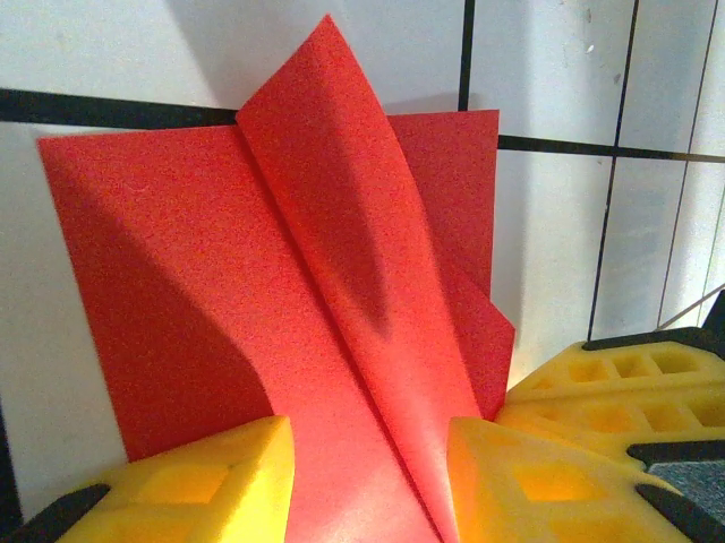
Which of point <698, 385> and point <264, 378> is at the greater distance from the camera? Point <698, 385>
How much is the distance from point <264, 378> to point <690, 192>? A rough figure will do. 0.28 meters
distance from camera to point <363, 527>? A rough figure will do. 0.12 meters
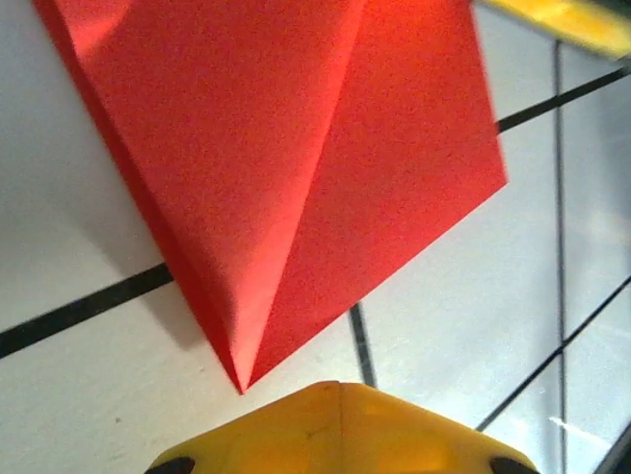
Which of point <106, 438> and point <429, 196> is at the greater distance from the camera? Point <429, 196>
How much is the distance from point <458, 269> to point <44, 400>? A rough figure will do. 0.11 meters
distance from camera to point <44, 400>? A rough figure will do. 0.08 meters
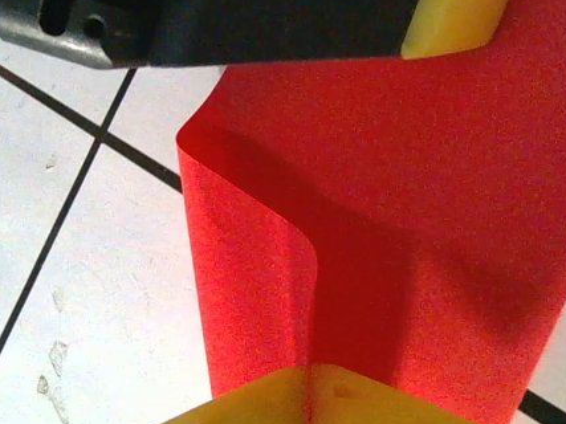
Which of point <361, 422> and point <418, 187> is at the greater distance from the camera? Point <418, 187>
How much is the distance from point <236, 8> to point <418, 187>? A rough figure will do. 0.05 meters
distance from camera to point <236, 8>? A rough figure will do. 0.07 meters
